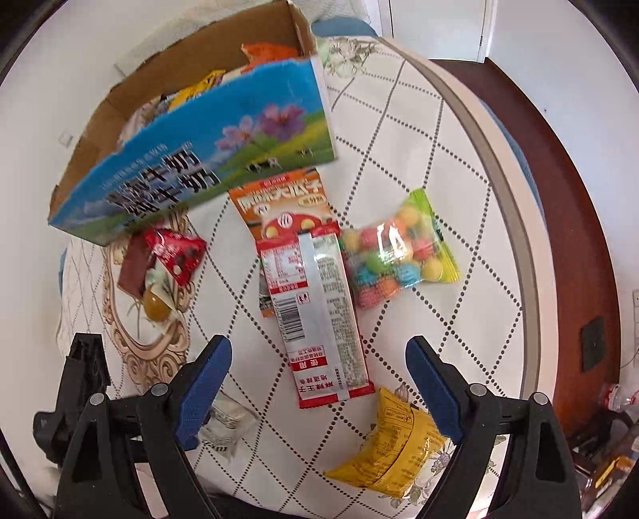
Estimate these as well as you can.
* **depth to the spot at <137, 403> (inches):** 2.2
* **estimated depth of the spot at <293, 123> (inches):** 6.3
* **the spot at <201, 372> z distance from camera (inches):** 3.1
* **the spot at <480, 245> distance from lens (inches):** 6.8
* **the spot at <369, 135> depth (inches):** 8.2
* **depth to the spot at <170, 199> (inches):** 8.5
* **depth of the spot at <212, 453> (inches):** 8.6
